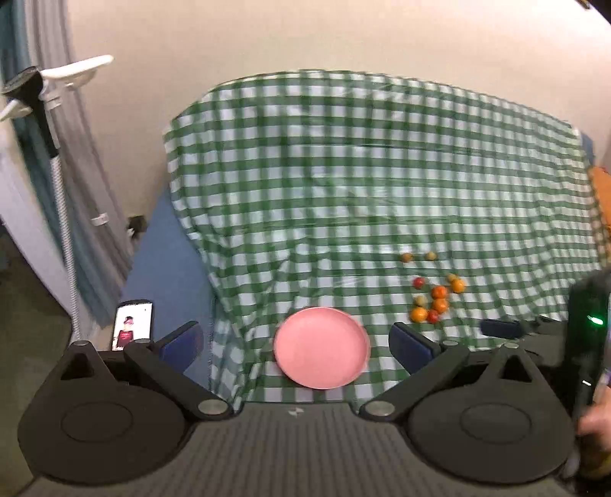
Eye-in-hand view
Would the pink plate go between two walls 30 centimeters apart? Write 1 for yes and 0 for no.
1
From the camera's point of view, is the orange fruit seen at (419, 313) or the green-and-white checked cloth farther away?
Of the green-and-white checked cloth and the orange fruit seen at (419, 313), the one farther from the camera is the green-and-white checked cloth.
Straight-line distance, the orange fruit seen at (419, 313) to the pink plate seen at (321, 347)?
In the real scene, the orange fruit seen at (419, 313) and the pink plate seen at (321, 347) are separated by 24.8 centimeters, point to point.
